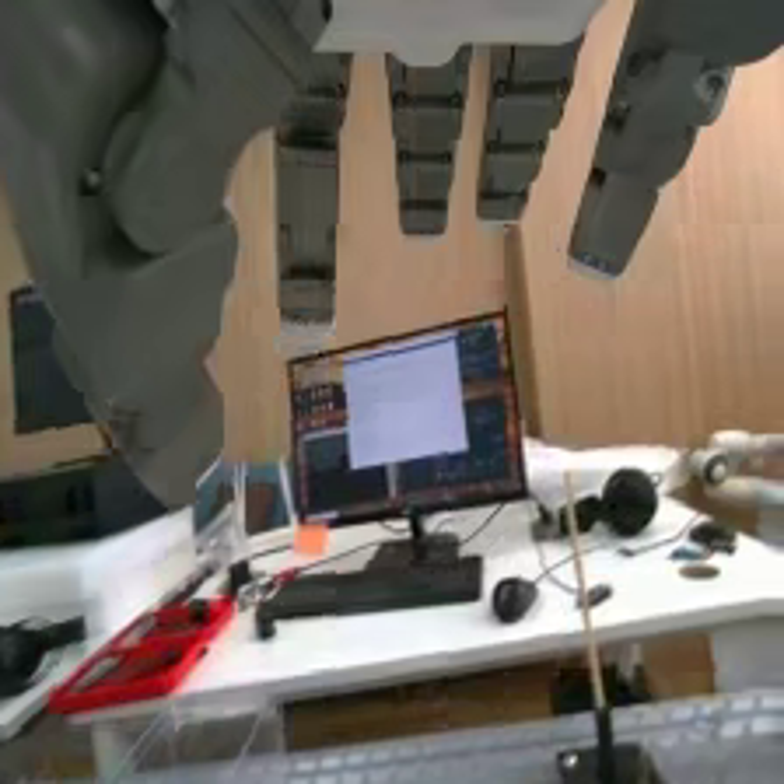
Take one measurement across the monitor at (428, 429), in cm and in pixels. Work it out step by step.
Actual span: about 52.3 cm
Endpoints: (294, 452), (515, 415)
Apparent span = sqrt((515 - 294)^2 + (452 - 415)^2) = 224 px
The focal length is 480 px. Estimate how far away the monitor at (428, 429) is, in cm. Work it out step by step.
Depth = focal length * actual span / apparent span = 480 * 52.3 / 224 = 112.1 cm
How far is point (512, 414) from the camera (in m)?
1.052
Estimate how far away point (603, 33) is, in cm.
256.1
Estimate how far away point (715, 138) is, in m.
2.518
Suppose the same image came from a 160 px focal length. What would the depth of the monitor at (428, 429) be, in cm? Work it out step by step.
Depth = focal length * actual span / apparent span = 160 * 52.3 / 224 = 37.4 cm
